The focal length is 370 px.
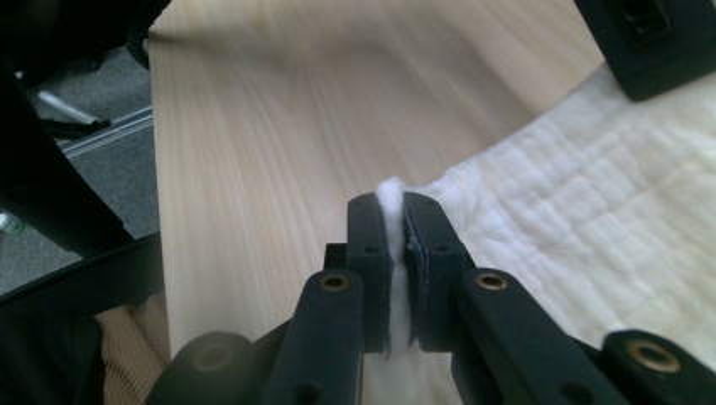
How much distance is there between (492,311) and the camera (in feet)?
0.199

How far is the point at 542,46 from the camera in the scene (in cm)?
17.8

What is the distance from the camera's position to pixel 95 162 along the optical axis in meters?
1.111

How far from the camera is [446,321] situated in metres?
0.075

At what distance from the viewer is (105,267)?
33.0cm

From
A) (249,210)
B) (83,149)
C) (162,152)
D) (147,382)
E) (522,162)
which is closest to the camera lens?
(522,162)

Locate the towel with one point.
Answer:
(608, 228)

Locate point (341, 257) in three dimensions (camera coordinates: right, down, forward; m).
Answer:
(-0.004, 0.013, 0.085)

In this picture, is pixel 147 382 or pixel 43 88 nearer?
pixel 147 382

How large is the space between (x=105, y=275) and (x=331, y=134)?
0.280 meters

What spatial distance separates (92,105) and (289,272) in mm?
1466

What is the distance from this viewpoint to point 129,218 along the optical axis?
99.1 centimetres

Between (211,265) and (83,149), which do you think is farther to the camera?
(83,149)

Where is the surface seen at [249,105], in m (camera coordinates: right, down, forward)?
(-0.055, -0.049, 0.187)

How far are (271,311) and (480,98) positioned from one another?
0.419 feet

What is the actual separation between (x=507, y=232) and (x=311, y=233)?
72 mm

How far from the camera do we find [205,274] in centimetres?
14.3

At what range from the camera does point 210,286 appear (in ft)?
0.459
